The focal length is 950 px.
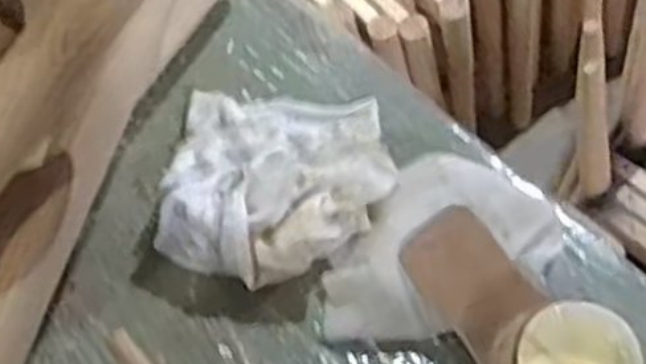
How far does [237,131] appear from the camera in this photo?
2.228 ft

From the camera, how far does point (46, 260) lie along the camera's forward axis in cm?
53.6

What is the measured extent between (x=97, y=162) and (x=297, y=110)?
198 millimetres

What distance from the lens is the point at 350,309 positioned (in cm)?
62.7

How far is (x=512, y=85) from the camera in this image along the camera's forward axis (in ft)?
5.234

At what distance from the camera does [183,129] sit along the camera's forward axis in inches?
27.41

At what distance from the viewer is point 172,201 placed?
0.632 meters

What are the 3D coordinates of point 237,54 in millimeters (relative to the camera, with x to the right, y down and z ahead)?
(-67, -99, 761)

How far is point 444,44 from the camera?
132.9cm

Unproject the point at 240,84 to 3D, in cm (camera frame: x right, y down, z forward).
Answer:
(-6.5, -7.6, 75.5)

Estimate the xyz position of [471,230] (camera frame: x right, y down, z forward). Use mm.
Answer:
(98, 33, 625)

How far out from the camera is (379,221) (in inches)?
25.24

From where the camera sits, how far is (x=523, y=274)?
2.069 ft

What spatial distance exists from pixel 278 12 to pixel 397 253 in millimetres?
246
